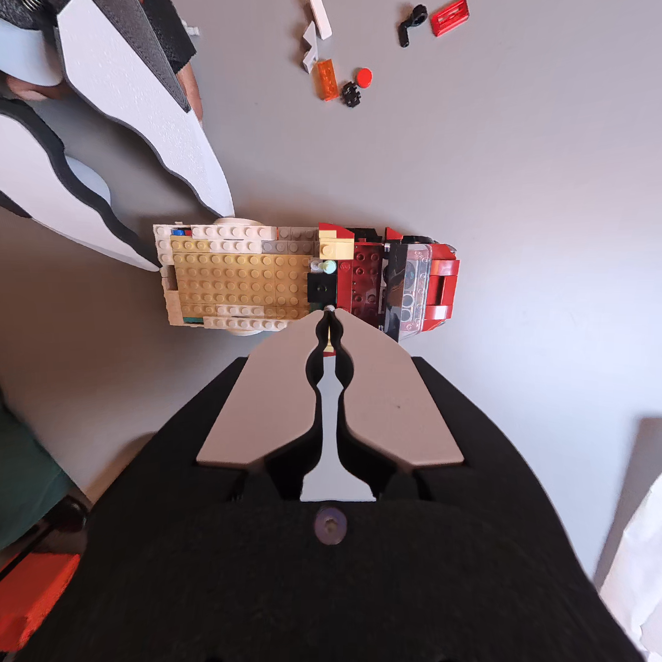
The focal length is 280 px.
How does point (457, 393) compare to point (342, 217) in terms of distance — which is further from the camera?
point (342, 217)

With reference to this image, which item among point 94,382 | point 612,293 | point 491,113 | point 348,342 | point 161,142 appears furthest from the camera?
point 94,382

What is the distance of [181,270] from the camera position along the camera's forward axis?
0.17 m

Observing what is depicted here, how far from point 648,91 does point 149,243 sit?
301 millimetres

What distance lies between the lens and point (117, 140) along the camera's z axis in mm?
173

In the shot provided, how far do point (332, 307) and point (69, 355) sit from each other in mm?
231

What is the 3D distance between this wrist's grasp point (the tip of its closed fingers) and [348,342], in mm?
44

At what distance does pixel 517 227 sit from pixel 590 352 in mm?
103

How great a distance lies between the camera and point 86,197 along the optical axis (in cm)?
13.4

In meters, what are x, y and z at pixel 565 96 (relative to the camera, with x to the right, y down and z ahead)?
(0.125, -0.125, 0.148)

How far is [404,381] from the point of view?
0.281 ft

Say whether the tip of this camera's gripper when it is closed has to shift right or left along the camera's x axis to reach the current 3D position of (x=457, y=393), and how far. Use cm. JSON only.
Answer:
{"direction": "right", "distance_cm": 3.8}

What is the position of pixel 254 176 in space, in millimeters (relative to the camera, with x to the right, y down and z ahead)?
(-48, -96, 173)

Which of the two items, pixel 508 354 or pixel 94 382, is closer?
pixel 508 354

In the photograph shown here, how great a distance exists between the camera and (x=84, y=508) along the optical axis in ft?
4.59

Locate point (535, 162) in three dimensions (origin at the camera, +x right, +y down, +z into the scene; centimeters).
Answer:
(11.6, -9.6, 15.8)

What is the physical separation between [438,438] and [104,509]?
0.33m

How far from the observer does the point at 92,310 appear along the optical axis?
8.32 inches

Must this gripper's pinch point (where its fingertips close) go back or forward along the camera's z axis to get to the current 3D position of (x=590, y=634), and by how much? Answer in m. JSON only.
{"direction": "back", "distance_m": 0.103}

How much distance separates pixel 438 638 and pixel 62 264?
281 millimetres

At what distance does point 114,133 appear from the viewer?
0.563ft

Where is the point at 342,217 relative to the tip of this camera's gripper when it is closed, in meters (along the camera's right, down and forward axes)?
(0.008, -0.064, 0.032)

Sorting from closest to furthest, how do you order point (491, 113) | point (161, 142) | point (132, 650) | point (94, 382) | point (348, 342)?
point (132, 650) < point (348, 342) < point (161, 142) < point (491, 113) < point (94, 382)

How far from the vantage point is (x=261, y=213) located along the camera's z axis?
18.0 centimetres

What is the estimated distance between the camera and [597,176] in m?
0.16

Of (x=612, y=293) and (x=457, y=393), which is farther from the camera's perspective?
(x=612, y=293)

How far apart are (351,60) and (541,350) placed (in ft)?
0.70
